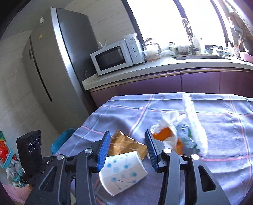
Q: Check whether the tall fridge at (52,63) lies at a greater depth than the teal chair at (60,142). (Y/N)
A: Y
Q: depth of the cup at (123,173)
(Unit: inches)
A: 5.3 in
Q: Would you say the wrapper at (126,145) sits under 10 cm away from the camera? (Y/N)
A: N
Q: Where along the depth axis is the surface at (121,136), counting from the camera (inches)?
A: 9.7 in
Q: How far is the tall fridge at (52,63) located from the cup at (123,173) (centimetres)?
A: 93.4 cm
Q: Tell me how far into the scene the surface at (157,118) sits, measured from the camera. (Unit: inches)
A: 11.2 in
